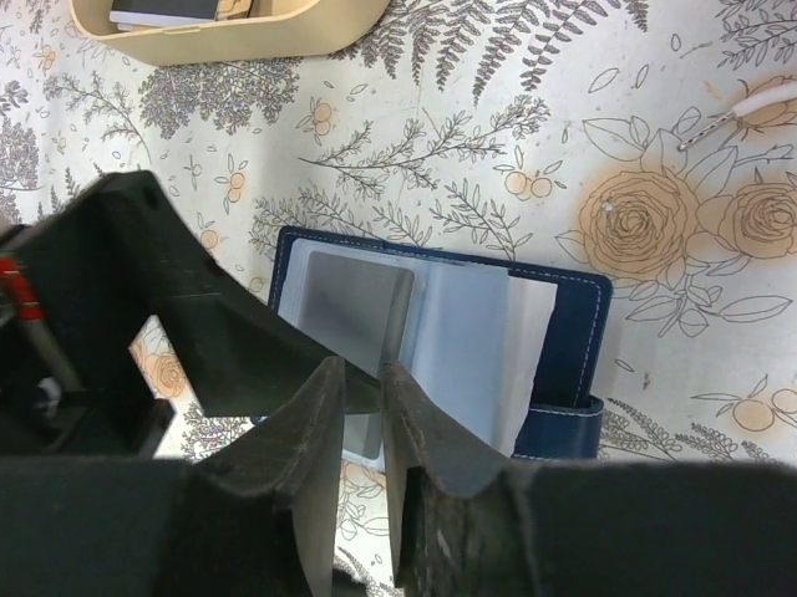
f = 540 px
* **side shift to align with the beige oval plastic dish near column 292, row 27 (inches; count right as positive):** -1.2
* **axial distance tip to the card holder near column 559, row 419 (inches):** 0.2
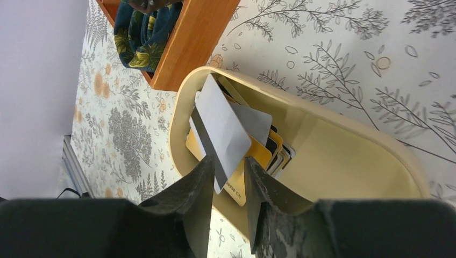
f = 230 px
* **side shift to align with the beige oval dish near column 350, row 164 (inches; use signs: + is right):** 3.1
